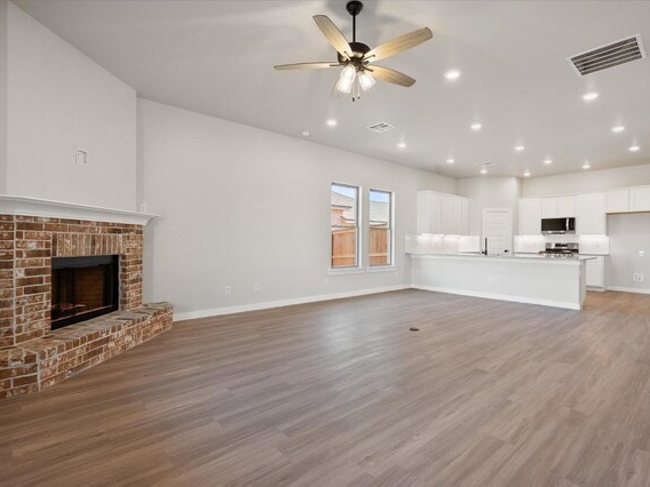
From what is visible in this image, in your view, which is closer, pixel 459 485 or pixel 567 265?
pixel 459 485

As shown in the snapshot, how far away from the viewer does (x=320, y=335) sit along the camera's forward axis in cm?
430

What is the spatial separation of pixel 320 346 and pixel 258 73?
3171 millimetres

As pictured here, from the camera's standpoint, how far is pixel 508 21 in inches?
115

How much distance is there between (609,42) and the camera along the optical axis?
3.19m

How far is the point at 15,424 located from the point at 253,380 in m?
1.55

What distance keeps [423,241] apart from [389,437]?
24.0 feet

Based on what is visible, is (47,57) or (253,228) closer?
(47,57)

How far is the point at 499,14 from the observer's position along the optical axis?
9.29ft

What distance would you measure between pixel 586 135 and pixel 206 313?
700 centimetres

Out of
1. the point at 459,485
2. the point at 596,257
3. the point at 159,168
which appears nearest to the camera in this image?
the point at 459,485

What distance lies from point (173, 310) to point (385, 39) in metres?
4.15

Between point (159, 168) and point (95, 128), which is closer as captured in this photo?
point (95, 128)

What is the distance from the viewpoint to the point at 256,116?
5.21m

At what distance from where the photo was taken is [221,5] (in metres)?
2.79

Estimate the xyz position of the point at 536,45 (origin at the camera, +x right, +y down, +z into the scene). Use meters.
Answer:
(2.00, -1.88, 3.25)

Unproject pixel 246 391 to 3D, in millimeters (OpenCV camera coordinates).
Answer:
(-619, 1171, 2715)

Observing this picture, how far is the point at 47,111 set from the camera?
10.5ft

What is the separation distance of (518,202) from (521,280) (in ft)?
12.7

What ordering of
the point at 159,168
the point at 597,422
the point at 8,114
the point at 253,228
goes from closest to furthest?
the point at 597,422 → the point at 8,114 → the point at 159,168 → the point at 253,228

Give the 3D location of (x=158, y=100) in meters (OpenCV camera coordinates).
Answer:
(-2.27, -1.96, 4.70)

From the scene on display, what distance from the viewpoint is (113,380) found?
2.91 meters

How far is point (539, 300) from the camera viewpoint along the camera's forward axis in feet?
21.3
